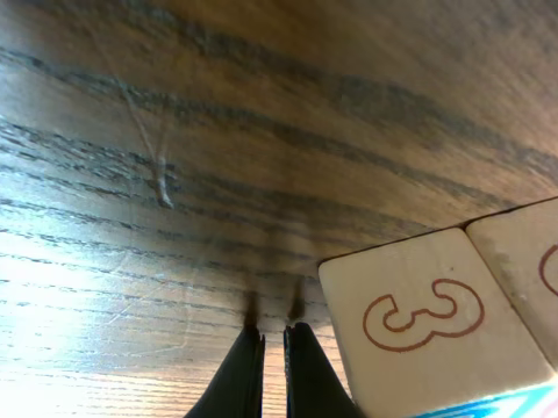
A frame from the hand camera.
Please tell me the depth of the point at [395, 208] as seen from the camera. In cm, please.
6.8 cm
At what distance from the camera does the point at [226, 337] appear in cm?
9.5 cm
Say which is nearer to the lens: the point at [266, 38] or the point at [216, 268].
The point at [266, 38]
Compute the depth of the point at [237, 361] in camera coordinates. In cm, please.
7.1 cm
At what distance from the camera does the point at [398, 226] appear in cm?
7.3 cm
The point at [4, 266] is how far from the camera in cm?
6.3 cm
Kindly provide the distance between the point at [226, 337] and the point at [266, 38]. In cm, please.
7.5 cm
